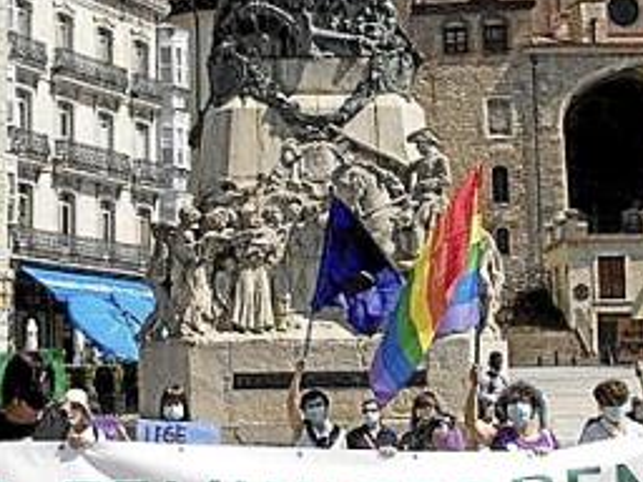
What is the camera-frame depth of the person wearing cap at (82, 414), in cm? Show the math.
Opposite edges: (75, 387), (78, 449)
Real size across the line of sight ≈ 27.5 cm
Size in the image = √((78 - 75)² + (449 - 387)²) = 62 px
Focal length ≈ 1760 px
Distance from the camera = focal length · real size / size in the image = 1760 · 27.5 / 62 = 780.6 cm
